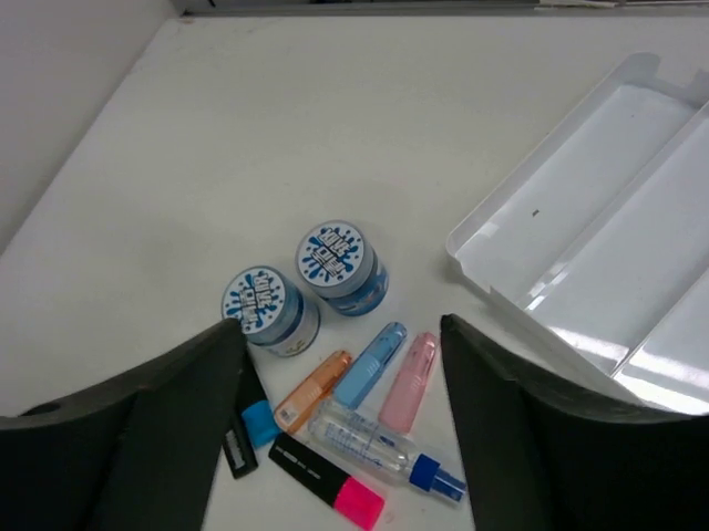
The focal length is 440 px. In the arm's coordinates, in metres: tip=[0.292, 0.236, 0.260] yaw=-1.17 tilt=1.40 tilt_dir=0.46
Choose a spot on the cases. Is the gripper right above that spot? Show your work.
Cases: at (366, 371)
Spot straight below the gripper: (442, 430)
Offset right in the image: about -0.056 m
Offset up in the image: about 0.050 m
Image right, in the arm's axes = (cos(yaw), sin(yaw)) = (cos(-1.17), sin(-1.17)) = (0.390, -0.921)
Image up, in the arm's axes = (-sin(yaw), cos(yaw)) = (0.921, 0.390)
Move = offset right * image right + offset up * image up = -0.056 * (0.390, -0.921) + 0.050 * (0.921, 0.390) = (0.024, 0.071) m
New position = tip + move = (0.292, 0.236) + (0.024, 0.071) = (0.316, 0.307) m
Length of the move = sqrt(0.024^2 + 0.071^2) = 0.075 m
Lined up (within 0.02 m)? 0.075 >= 0.02, so no
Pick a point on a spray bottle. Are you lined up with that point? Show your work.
Spray bottle: at (377, 448)
Spot straight below the gripper: (442, 430)
Offset right in the image: about -0.050 m
Offset up in the image: about -0.011 m
Image right, in the arm's axes = (cos(yaw), sin(yaw)) = (cos(-1.17), sin(-1.17)) = (0.390, -0.921)
Image up, in the arm's axes = (-sin(yaw), cos(yaw)) = (0.921, 0.390)
Move = offset right * image right + offset up * image up = -0.050 * (0.390, -0.921) + (-0.011) * (0.921, 0.390) = (-0.030, 0.042) m
New position = tip + move = (0.292, 0.236) + (-0.030, 0.042) = (0.262, 0.278) m
Length of the move = sqrt((-0.030)^2 + 0.042^2) = 0.052 m
Lined up (within 0.02 m)? 0.052 >= 0.02, so no
